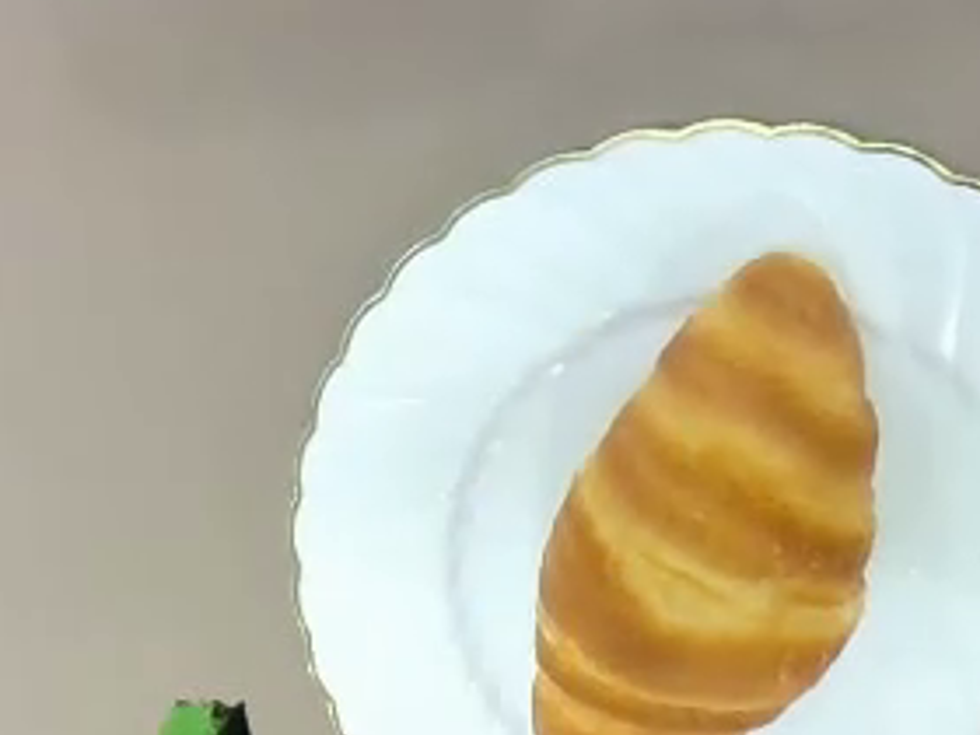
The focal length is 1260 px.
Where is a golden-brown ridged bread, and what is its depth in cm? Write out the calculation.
Pixel: (712, 533)
Endpoints: (586, 468), (843, 644)
Size in the image = sqrt((843 - 586)**2 + (644 - 468)**2) = 311 px
Physical size ~ 6.6 cm
Depth = focal length * physical size / size in the image = 1260 * 6.6 / 311 = 26.7 cm
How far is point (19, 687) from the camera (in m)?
0.365
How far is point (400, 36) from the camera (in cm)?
27.8
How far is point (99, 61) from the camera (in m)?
0.295
